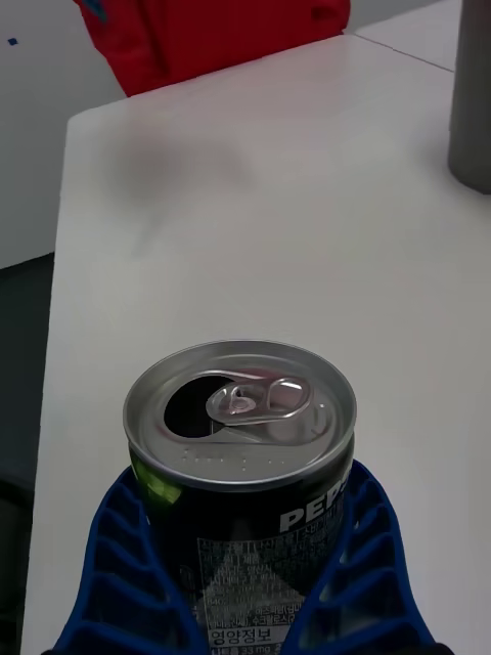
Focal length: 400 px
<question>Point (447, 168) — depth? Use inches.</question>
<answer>16.6</answer>
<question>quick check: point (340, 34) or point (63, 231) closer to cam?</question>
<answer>point (63, 231)</answer>
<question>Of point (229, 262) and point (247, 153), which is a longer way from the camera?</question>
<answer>point (247, 153)</answer>
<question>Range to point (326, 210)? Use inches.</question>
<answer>15.9</answer>
